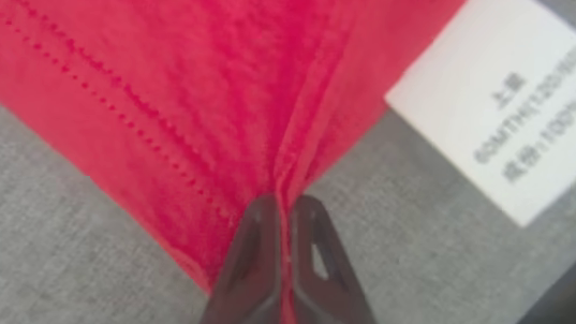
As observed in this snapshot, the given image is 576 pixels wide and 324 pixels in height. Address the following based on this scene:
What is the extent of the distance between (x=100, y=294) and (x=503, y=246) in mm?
83

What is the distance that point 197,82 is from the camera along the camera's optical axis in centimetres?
10.2

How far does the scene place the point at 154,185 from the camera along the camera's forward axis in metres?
0.10

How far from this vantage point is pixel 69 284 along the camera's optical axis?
0.11 metres

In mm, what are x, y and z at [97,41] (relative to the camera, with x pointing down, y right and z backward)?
(-23, -37, -101)

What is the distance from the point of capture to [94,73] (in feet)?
0.33

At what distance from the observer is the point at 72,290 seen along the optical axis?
112mm

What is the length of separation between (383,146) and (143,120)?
0.155 ft

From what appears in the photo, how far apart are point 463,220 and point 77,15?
85 mm

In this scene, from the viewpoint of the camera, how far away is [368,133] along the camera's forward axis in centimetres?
10.5

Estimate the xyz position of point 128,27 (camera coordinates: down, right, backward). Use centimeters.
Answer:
(-2.6, -3.1, -10.1)

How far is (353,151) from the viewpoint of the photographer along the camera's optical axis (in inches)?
4.18

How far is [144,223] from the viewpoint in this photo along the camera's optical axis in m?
0.11

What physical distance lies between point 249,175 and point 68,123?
3.6 centimetres

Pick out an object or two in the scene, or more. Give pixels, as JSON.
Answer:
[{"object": "white care label", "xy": [522, 96]}]
